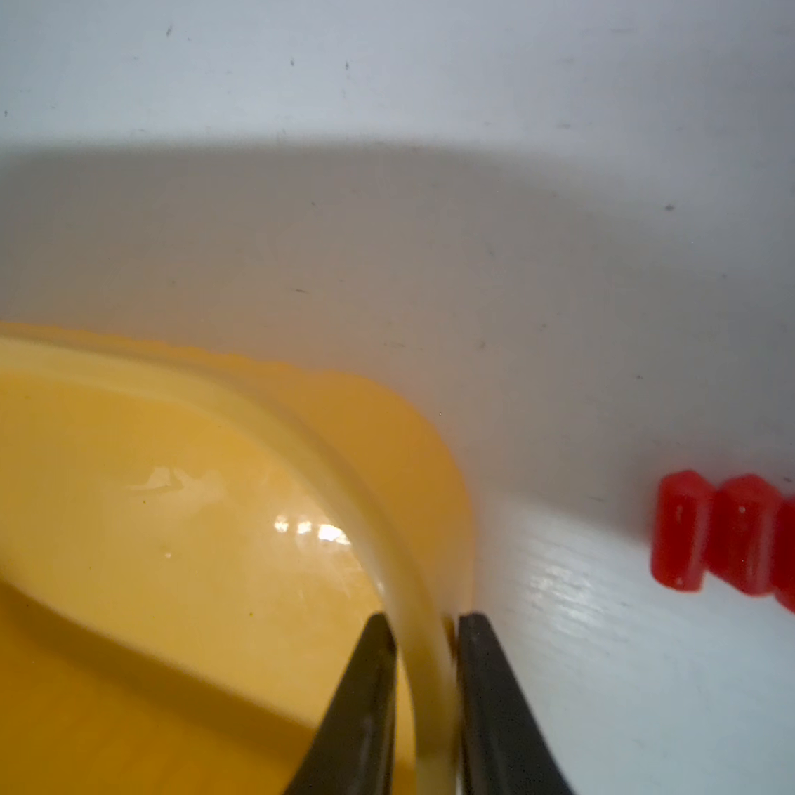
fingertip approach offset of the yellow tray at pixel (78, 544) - 75 mm
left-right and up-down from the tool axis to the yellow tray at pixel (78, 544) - left 135 mm, down 53 mm
